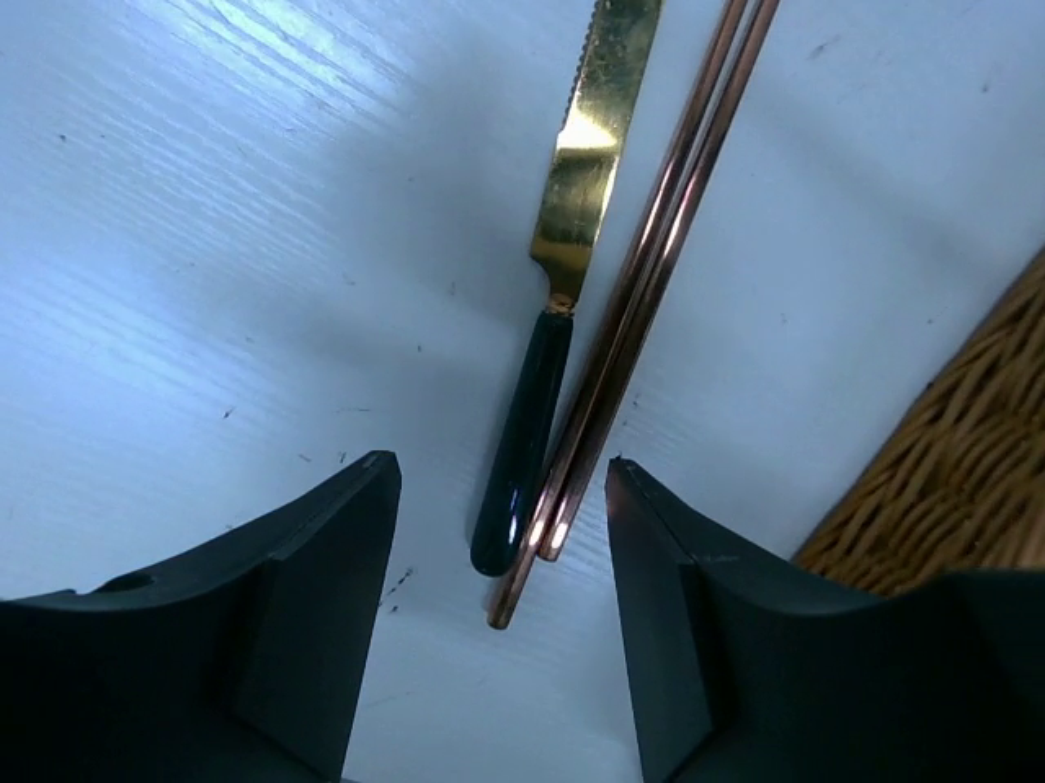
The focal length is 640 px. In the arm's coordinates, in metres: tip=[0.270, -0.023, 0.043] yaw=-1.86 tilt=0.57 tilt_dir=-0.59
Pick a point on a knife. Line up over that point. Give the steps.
Knife: at (590, 145)
Spot straight below the gripper: (479, 416)
Offset right in the picture ≈ 0.028 m
Offset up in the picture ≈ 0.072 m
Picture right, in the arm's axes = (cos(yaw), sin(yaw)) = (cos(-1.86), sin(-1.86)) = (-0.285, -0.958)
Picture up, in the arm's axes = (-sin(yaw), cos(yaw)) = (0.958, -0.285)
Move = offset right × picture right + offset up × picture up = 0.028 × (-0.285, -0.958) + 0.072 × (0.958, -0.285) = (0.061, -0.047) m
Goal = tip + move = (0.270, -0.023) + (0.061, -0.047) = (0.331, -0.070) m
Distance to move = √(0.061² + (-0.047)²) = 0.077 m
Lined up before moving (within 0.02 m)? 0.077 ≥ 0.02, so no
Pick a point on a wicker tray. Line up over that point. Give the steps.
Wicker tray: at (949, 498)
Spot straight below the gripper: (479, 416)
Offset right in the picture ≈ 0.128 m
Offset up in the picture ≈ -0.020 m
Picture right, in the arm's axes = (cos(yaw), sin(yaw)) = (cos(-1.86), sin(-1.86)) = (-0.285, -0.958)
Picture up, in the arm's axes = (-sin(yaw), cos(yaw)) = (0.958, -0.285)
Move = offset right × picture right + offset up × picture up = 0.128 × (-0.285, -0.958) + (-0.020) × (0.958, -0.285) = (-0.056, -0.117) m
Goal = tip + move = (0.270, -0.023) + (-0.056, -0.117) = (0.214, -0.140) m
Distance to move = √((-0.056)² + (-0.117)²) = 0.130 m
Lined up before moving (within 0.02 m)? 0.130 ≥ 0.02, so no
